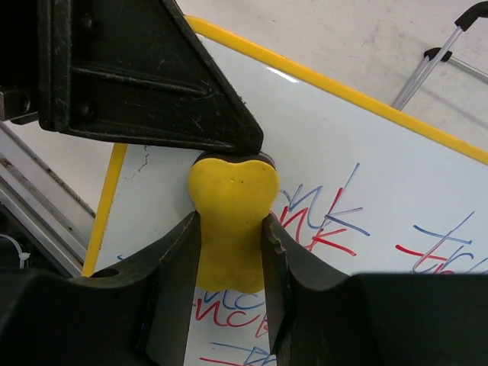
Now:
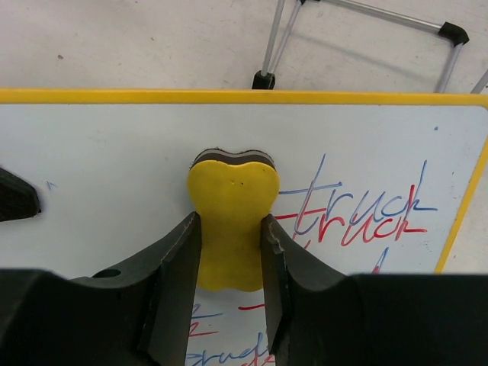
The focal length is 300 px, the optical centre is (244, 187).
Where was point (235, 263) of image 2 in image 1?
moved
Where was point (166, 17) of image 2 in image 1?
[299, 40]
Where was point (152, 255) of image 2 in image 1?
on the gripper
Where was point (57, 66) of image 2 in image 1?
hidden
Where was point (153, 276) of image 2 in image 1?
on the gripper
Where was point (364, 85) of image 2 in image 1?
[474, 145]
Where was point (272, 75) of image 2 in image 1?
hidden
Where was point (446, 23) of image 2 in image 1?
out of view
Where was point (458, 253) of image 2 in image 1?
out of view
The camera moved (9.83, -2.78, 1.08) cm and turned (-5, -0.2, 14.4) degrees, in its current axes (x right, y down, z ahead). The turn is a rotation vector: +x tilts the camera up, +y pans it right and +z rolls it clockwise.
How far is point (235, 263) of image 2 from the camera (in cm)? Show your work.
Same point in image 1: it moved, so can't triangulate
Depth by eye ~ 14.7 cm
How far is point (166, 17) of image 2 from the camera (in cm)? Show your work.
Same point in image 1: (299, 40)
Lens distortion: small
With the camera's turn undone = (299, 40) rotated by (5, 0.2, -14.4) degrees = (259, -4)
Disparity in x = 259 - 166 = 93 px
Pixels from centre = 259 - 244 = 15 px
Depth = (focal length * move right - pixels from centre * move ahead) / disparity = (300 * 9.83 - 15 * 1.08) / 93 = (2949 - 16.2) / 93 = 2932.8 / 93 = 31.5 cm
